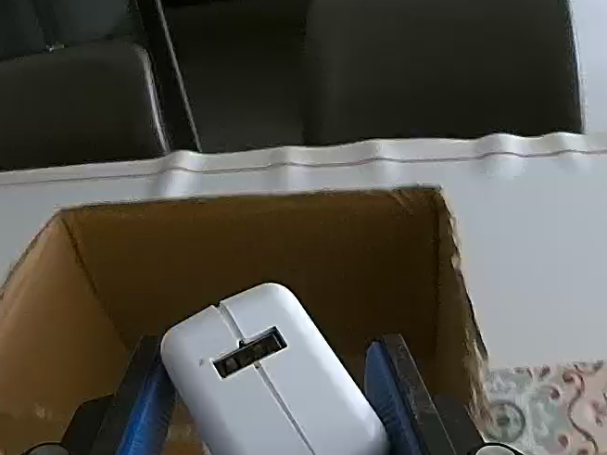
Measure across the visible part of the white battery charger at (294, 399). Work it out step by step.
True span ≈ 2.7 cm
Opposite edges: (208, 451), (344, 369)
Span in the image = √((344 − 208)² + (451 − 369)²) = 159 px
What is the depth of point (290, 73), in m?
2.416
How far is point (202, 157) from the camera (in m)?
0.655
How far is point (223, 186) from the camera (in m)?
0.604
